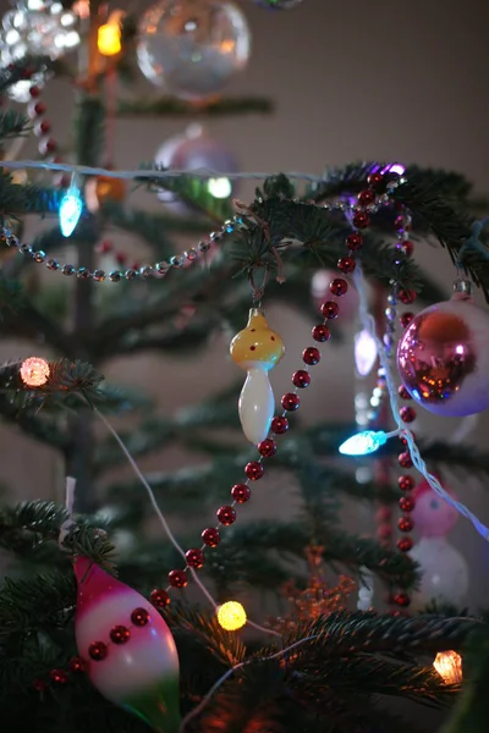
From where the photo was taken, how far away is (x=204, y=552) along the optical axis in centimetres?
60

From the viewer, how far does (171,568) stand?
625 millimetres

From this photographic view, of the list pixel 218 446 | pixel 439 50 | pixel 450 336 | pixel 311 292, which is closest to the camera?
pixel 450 336

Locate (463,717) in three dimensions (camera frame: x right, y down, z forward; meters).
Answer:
(0.09, 0.14, 0.31)

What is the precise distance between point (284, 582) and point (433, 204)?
321 mm

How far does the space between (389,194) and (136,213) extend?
45 cm

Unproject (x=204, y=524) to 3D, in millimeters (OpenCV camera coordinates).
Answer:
(-59, 234, 1146)

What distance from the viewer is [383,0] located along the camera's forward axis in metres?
1.63

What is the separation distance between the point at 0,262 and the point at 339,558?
0.43m

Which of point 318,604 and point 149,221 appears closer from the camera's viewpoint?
point 318,604

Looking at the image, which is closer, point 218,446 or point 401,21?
point 218,446

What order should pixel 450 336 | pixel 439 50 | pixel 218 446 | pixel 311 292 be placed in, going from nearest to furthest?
1. pixel 450 336
2. pixel 311 292
3. pixel 218 446
4. pixel 439 50

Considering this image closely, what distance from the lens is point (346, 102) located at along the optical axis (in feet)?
5.55

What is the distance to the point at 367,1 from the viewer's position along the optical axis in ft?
5.40

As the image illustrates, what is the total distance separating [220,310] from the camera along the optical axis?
0.80 metres

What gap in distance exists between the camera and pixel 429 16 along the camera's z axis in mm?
1579

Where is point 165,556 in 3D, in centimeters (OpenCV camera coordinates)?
(-7, 16, 66)

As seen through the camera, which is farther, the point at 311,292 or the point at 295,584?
the point at 311,292

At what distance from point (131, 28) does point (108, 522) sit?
559 millimetres

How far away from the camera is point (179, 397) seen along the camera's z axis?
1795 mm

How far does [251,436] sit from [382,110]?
52.0 inches

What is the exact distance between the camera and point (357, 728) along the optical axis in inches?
16.8

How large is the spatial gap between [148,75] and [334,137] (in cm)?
90
